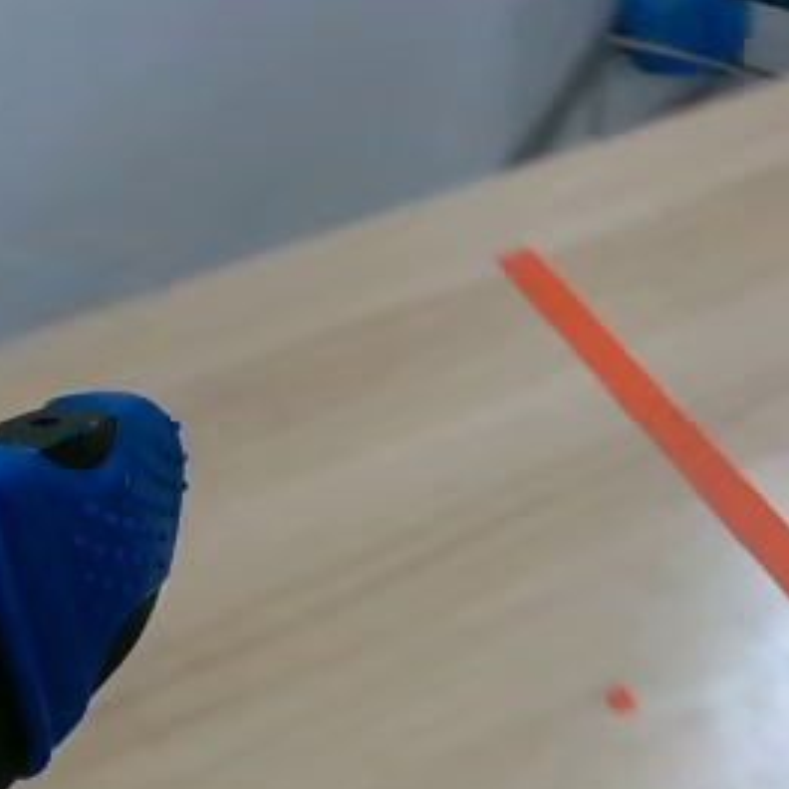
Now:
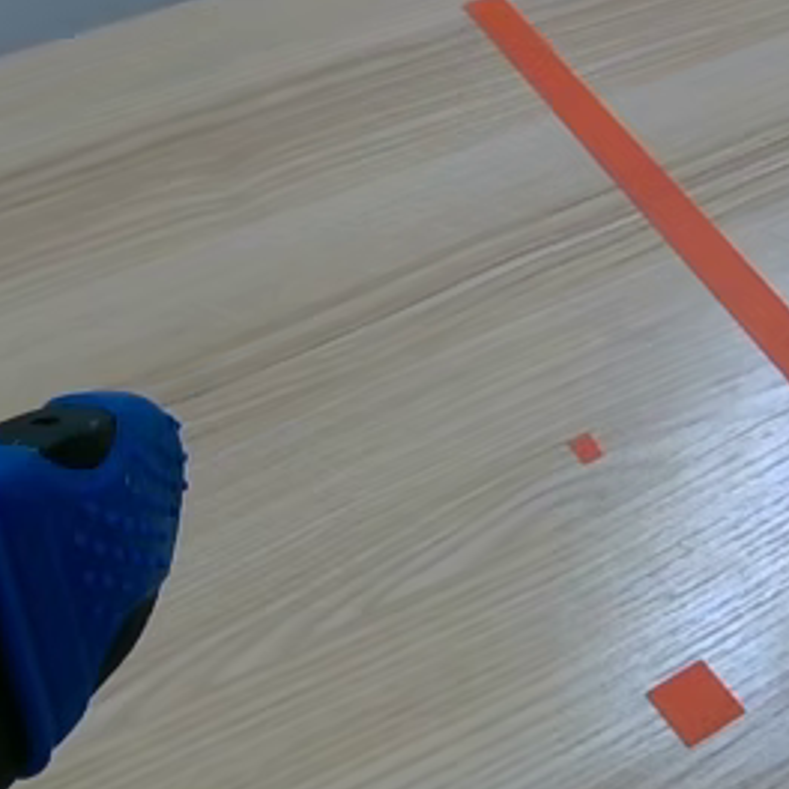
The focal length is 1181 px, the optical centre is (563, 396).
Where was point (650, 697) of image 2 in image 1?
out of view
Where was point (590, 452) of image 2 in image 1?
[623, 704]
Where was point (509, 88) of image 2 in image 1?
[539, 336]
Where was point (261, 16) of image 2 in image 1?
[308, 272]
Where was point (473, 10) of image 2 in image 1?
[505, 264]
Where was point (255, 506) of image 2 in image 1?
[301, 764]
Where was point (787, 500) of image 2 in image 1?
out of view
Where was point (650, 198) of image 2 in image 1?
[674, 443]
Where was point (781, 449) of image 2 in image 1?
out of view
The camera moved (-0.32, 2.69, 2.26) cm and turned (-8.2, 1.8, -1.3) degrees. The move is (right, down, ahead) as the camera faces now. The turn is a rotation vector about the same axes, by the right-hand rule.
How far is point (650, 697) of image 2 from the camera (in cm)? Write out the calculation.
In image 1: out of view, so can't triangulate
Depth by eye ≈ 32.4 cm
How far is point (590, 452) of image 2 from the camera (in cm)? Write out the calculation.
In image 1: (623, 704)
Lens distortion: small
Corrected for the turn = (623, 704) rotated by (8.2, -1.8, 1.3) degrees = (580, 529)
Disparity in y = 529 - 452 = 77 px
Pixels from centre = 529 - 396 = 133 px
Depth = (focal length * move down - pixels from centre * move ahead) / disparity = (1181 * 2.69 - 133 * 2.26) / 77 = (3176.89 - 300.58) / 77 = 2876.31 / 77 = 37.4 cm
